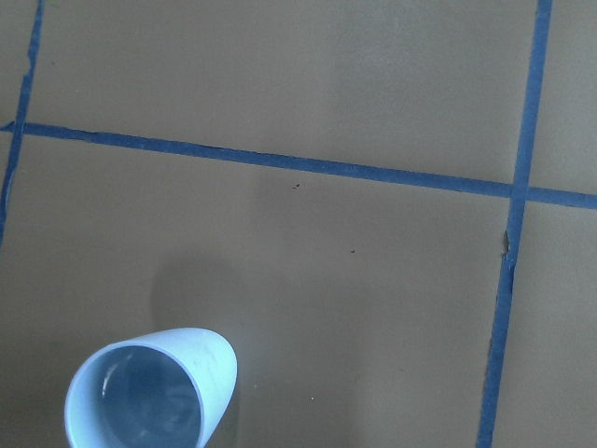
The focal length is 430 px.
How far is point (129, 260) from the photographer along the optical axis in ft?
1.116

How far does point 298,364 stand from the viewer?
12.53 inches

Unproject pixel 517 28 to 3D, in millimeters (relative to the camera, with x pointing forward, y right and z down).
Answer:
(312, 158, -141)

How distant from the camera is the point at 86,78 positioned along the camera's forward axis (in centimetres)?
35.5

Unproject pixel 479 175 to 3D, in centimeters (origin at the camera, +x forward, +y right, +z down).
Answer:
(31.0, 12.9, -3.4)

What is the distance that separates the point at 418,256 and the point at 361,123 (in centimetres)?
10.7

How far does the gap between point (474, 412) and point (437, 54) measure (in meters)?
0.258

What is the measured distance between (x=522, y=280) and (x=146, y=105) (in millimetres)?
313

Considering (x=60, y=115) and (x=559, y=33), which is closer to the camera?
(x=559, y=33)

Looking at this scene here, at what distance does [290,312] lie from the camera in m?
0.321

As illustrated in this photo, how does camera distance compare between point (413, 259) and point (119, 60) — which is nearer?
point (413, 259)

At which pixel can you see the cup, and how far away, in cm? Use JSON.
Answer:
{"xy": [215, 369], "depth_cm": 25.5}

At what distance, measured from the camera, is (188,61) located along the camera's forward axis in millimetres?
344

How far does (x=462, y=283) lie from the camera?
1.007 ft

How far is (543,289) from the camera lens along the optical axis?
30.0 centimetres

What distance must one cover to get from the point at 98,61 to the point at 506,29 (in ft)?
1.047

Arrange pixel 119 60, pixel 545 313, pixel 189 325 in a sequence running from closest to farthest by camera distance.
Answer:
1. pixel 545 313
2. pixel 189 325
3. pixel 119 60

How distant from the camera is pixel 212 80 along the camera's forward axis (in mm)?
340
